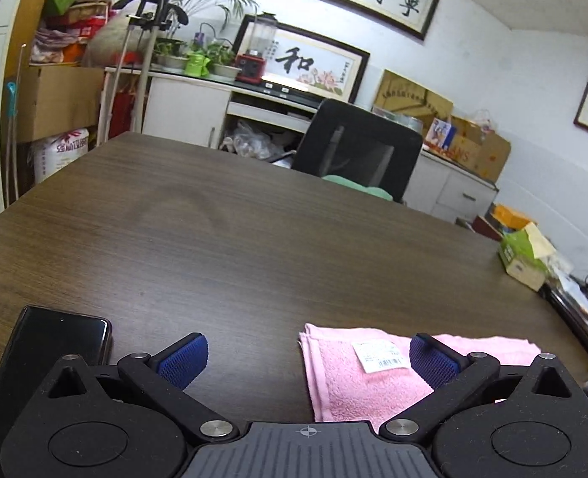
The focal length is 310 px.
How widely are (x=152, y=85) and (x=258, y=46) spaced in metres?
0.667

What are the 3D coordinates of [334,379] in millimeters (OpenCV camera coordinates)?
(28, 97, 200)

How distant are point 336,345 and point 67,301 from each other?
8.20 inches

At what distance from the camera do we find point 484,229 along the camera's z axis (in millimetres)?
1300

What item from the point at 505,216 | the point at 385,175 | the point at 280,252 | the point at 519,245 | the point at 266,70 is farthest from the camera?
the point at 266,70

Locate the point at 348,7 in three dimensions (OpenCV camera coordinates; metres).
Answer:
(0.328, -1.521, 1.615)

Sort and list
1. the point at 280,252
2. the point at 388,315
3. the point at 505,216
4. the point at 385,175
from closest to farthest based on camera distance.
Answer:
the point at 388,315 < the point at 280,252 < the point at 385,175 < the point at 505,216

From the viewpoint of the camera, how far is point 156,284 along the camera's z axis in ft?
0.757

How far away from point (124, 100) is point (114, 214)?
4.785 ft

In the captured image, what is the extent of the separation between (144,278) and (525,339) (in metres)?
0.465

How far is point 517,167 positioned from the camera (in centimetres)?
153.3

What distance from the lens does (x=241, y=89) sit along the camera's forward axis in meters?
1.368

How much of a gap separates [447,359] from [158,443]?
0.336 ft

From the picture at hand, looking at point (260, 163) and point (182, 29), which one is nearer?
point (260, 163)

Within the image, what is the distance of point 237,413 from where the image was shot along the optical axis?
16.1 cm

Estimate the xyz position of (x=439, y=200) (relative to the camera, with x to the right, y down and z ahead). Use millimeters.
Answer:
(858, -242, 1705)

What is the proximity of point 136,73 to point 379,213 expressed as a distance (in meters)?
1.405

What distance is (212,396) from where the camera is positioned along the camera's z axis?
0.165 meters

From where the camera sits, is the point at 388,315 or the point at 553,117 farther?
the point at 553,117

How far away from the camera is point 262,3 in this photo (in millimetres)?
1573

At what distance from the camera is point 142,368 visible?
0.273 feet

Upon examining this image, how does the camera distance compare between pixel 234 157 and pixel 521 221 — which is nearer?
pixel 234 157

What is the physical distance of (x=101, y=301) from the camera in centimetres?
19.5
